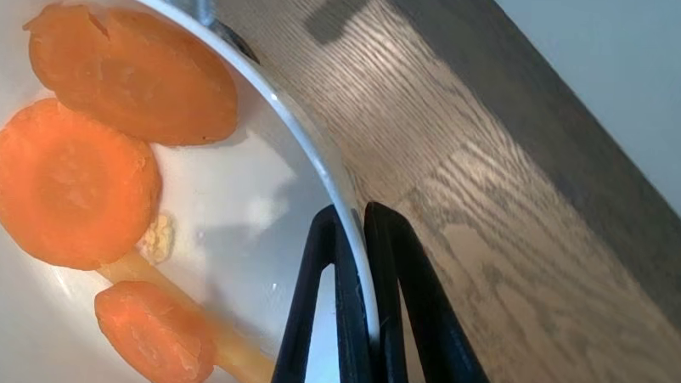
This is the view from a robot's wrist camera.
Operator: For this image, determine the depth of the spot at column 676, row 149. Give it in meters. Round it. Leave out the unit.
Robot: 0.44
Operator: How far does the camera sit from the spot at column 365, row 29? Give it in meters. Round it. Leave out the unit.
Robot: 0.63
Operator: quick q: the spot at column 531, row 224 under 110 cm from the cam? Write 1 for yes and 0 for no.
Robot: 1
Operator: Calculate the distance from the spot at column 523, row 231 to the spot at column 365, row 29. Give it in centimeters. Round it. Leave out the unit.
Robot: 29
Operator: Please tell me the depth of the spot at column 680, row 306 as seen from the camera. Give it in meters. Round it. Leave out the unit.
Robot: 0.64
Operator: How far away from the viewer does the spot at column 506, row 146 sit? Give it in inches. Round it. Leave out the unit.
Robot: 25
